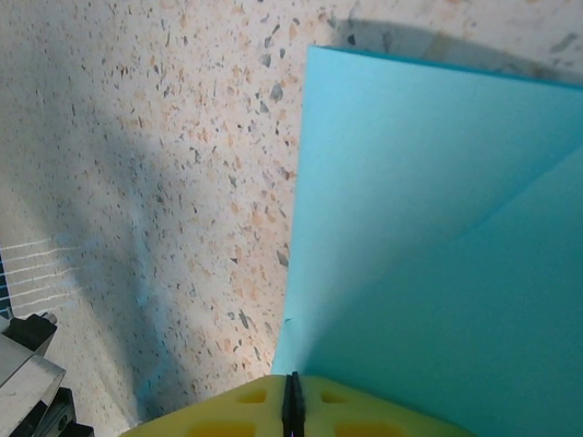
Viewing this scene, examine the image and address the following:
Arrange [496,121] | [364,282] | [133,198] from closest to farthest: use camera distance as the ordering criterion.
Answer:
[496,121], [364,282], [133,198]

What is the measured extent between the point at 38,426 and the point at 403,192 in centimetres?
16.9

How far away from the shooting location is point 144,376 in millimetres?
185

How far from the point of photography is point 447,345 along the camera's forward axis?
0.218ft

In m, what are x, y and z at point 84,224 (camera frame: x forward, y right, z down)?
(0.212, -0.103, 0.003)

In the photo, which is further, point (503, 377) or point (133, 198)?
point (133, 198)

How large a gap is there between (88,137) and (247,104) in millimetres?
116

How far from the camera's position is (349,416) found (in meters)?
0.068

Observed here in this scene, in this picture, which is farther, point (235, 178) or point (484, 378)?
point (235, 178)

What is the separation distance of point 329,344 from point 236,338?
38 millimetres

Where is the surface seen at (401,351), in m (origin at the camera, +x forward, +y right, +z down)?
(0.073, 0.019, 0.023)

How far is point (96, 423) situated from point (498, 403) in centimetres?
30.2

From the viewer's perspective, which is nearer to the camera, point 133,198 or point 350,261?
point 350,261

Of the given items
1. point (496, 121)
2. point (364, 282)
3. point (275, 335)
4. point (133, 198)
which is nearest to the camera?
point (496, 121)

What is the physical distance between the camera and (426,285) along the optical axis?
6.8 centimetres

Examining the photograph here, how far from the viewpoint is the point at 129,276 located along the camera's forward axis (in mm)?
175

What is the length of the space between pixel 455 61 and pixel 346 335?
0.052 meters

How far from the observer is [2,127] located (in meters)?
0.340

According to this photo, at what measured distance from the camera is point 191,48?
10.8cm

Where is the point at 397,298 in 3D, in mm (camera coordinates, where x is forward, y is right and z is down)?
(72, 18, 14)

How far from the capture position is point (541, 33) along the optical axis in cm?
5.0

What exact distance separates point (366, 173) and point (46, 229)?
28.1 cm

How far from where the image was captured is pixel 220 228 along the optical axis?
0.371 feet
